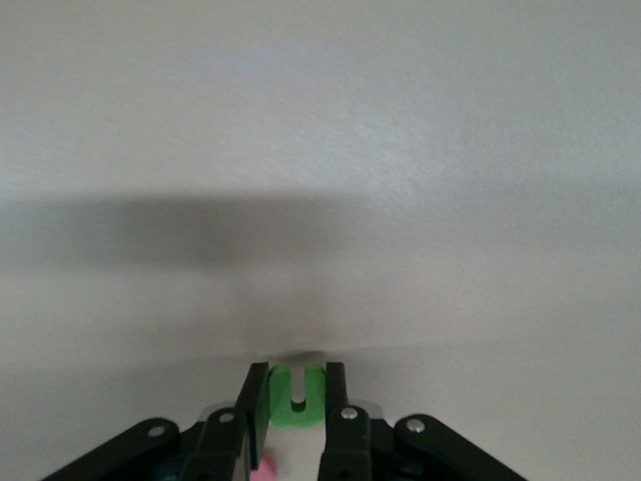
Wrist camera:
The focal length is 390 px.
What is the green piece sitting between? Two black gripper fingers
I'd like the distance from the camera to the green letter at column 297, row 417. 14.8 cm
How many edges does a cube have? A cube has twelve edges.
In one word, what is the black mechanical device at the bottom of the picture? Gripper
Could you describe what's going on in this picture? A black gripper reaches in from the bottom of the view, holding a green U-shaped piece between its fingers. Behind it is a plain, pale grey surface with soft shadows across it, and a bit of something pink shows below the green piece.
